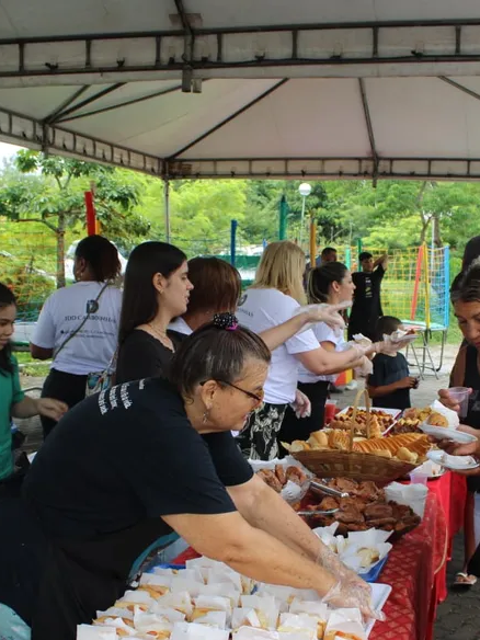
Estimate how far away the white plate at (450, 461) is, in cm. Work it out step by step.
Edges: (426, 455), (479, 466)
Physical size ≈ 20.4 cm
Apparent size = sqrt((479 - 426)^2 + (466 - 455)^2) = 54 px
Focal length ≈ 780 px
Depth = focal length * physical size / apparent size = 780 * 20.4 / 54 = 294.7 cm
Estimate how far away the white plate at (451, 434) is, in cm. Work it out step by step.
Edges: (418, 427), (475, 441)
Physical size ≈ 20.6 cm
Apparent size = sqrt((475 - 418)^2 + (441 - 427)^2) = 59 px
Depth = focal length * physical size / apparent size = 780 * 20.6 / 59 = 272.3 cm
